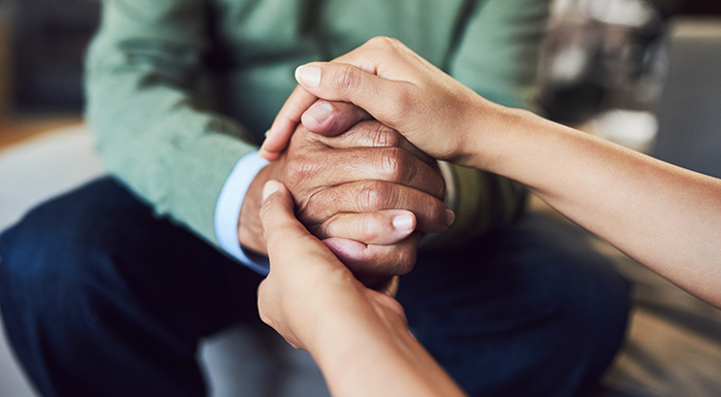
- camera depth of the light blue shirt cuff at (233, 210): 383 mm
